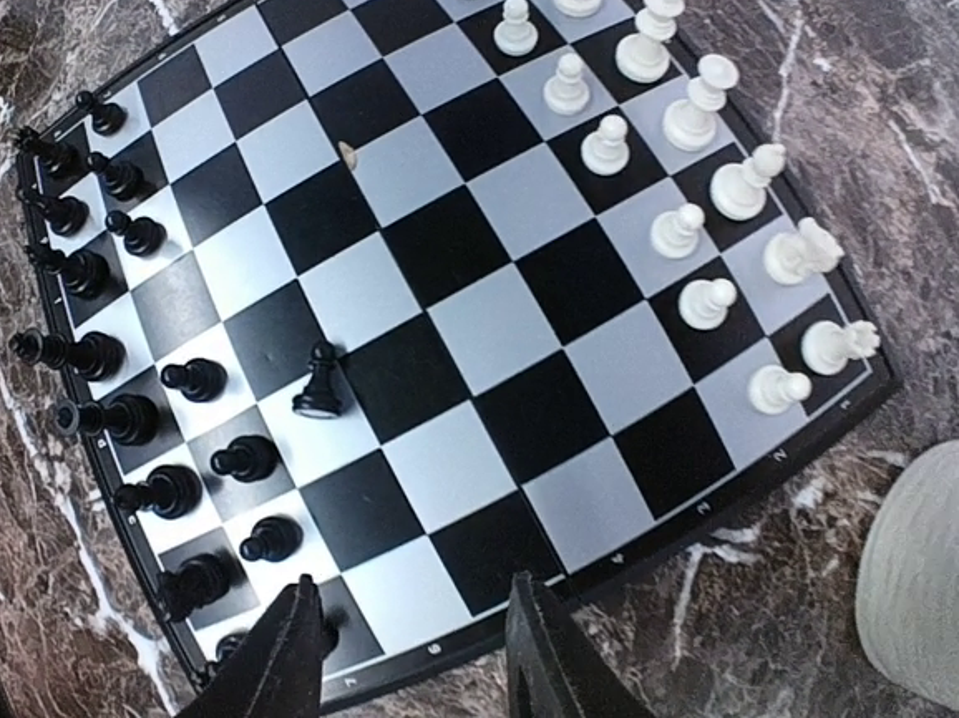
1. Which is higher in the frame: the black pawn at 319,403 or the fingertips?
The black pawn at 319,403 is higher in the frame.
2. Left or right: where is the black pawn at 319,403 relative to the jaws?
Left, that's it.
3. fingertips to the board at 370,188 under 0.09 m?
No
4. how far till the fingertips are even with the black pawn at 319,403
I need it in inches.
Roughly 3.2 in ahead of the tips.
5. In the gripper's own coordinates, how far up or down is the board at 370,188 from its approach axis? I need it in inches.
The gripper should go 1.8 in up.
